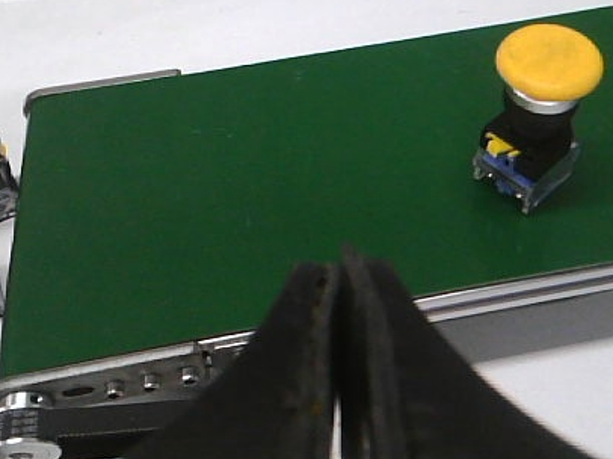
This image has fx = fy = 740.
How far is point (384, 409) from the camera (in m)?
0.078
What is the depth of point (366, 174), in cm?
33.7
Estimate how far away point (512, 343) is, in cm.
34.2
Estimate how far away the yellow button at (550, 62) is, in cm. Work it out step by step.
True size ≈ 3.7 cm
Endpoints: (495, 62), (601, 62)
Size in the image = 601 - 495 = 106 px
Distance = focal length · true size / size in the image = 740 · 3.7 / 106 = 25.8 cm
